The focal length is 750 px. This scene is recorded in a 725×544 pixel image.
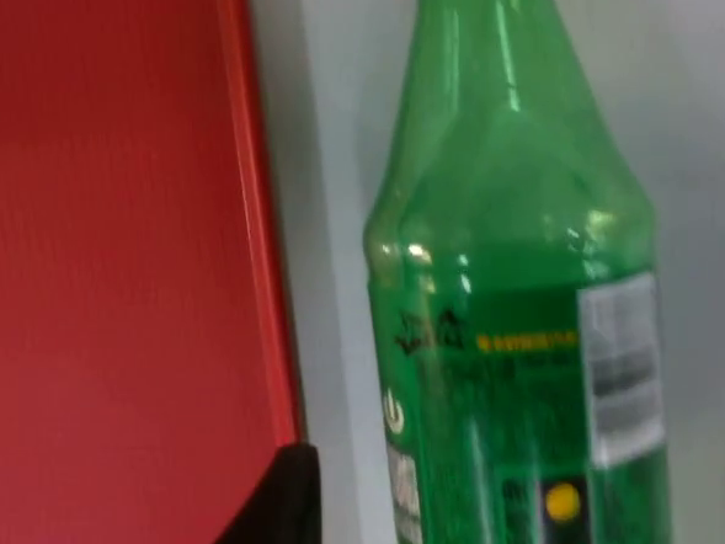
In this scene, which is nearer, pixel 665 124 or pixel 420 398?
pixel 420 398

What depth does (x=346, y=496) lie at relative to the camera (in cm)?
19.4

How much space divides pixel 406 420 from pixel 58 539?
11.8cm

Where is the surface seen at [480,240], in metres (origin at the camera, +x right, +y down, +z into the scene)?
(0.021, -0.005, 0.131)

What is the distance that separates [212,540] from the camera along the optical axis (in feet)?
0.651

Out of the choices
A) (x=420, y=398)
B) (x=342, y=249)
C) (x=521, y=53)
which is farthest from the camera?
(x=342, y=249)

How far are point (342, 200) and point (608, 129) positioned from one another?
64 millimetres

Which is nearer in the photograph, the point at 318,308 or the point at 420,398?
the point at 420,398

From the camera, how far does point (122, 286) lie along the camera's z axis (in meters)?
0.191

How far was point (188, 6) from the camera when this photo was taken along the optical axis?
17.9cm

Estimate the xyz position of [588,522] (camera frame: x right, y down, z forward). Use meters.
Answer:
(0.038, 0.043, 0.128)

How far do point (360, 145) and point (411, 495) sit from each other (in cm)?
8.3

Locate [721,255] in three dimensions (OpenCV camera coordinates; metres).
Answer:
(0.083, -0.004, 0.176)

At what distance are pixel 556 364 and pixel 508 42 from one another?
0.249 feet

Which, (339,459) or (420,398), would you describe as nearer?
(420,398)

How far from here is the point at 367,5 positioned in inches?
6.98

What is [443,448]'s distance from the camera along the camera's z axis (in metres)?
0.136

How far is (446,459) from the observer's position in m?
0.136

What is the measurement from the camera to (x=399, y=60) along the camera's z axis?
0.178 meters

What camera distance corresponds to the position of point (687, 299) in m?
0.178

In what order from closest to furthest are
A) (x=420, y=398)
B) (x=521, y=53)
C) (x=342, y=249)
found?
1. (x=420, y=398)
2. (x=521, y=53)
3. (x=342, y=249)

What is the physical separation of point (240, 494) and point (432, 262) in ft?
0.316

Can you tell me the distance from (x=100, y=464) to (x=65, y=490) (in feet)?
0.042
